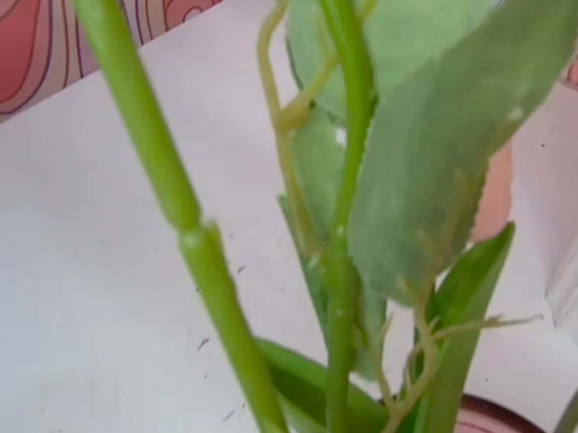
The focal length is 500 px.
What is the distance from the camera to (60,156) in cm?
51.9

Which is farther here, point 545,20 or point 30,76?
point 30,76

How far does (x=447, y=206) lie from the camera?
76 millimetres

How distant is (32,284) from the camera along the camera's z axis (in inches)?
17.19

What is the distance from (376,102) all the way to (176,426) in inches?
13.12

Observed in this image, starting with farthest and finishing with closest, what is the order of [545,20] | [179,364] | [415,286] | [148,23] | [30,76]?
[148,23] > [30,76] > [179,364] > [415,286] > [545,20]

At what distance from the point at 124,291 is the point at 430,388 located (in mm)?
345

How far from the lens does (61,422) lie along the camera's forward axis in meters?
0.370

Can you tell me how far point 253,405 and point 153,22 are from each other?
2.246 feet

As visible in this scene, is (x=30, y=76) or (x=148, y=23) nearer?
(x=30, y=76)

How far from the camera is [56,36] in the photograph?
24.27 inches

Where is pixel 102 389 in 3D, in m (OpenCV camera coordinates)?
(-0.127, 0.114, 0.381)

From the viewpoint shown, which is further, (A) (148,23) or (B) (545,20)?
(A) (148,23)

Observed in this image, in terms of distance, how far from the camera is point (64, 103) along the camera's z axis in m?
0.565

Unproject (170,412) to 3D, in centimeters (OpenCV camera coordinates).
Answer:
(-7.8, 12.7, 36.6)

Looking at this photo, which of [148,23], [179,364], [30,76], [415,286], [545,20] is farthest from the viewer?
[148,23]

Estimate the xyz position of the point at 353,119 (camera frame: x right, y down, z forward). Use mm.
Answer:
(10, -14, 77)

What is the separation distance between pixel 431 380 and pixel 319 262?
0.049 metres

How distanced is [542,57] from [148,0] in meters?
0.691

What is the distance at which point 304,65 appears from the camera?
8.4 cm

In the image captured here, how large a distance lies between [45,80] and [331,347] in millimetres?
629

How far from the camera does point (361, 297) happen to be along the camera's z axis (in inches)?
3.73

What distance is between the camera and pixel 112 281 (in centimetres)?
43.3
